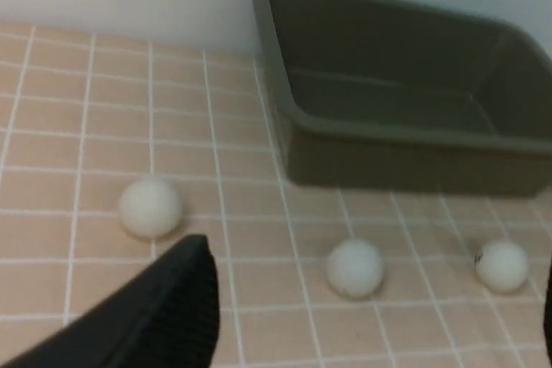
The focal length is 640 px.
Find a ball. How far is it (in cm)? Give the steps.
Location: (149, 201)
Endpoints: (136, 181), (163, 235)
Size in pixels = sqrt((163 - 136)^2 + (235 - 181)^2) = 60 px
True size ≈ 3.9 cm
Depth = focal length * true size / size in pixels = 640 * 3.9 / 60 = 41.6 cm
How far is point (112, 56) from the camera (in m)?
0.564
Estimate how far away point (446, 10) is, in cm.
66.7
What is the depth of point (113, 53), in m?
0.566
